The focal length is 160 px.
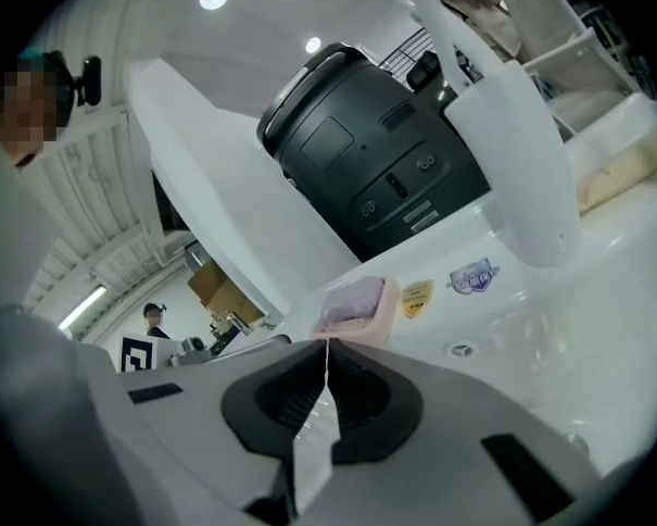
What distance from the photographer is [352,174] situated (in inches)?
18.70

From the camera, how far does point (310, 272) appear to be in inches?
16.09

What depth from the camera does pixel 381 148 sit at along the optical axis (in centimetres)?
41.4

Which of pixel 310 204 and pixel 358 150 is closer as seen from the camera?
pixel 358 150

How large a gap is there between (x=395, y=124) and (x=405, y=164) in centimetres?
12.5

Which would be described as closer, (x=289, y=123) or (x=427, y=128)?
(x=427, y=128)

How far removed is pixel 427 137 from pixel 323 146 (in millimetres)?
318

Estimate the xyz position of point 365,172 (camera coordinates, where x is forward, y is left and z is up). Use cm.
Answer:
(45.9, -11.3, 27.9)

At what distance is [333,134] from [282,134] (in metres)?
0.188

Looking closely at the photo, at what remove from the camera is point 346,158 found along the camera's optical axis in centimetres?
45.7

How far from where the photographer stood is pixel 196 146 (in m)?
0.364

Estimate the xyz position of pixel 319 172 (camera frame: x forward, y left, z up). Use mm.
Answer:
(506, 29, 303)

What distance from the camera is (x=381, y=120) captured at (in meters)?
0.378

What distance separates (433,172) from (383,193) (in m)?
0.164

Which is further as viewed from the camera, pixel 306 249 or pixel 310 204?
pixel 310 204

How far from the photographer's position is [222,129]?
0.461m

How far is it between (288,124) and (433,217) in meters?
0.567

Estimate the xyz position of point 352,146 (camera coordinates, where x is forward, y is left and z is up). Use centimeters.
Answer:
(43.6, -7.2, 35.6)

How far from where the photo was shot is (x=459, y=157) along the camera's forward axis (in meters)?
0.352

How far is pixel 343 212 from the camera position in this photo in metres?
0.545

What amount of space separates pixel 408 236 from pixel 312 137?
0.450m
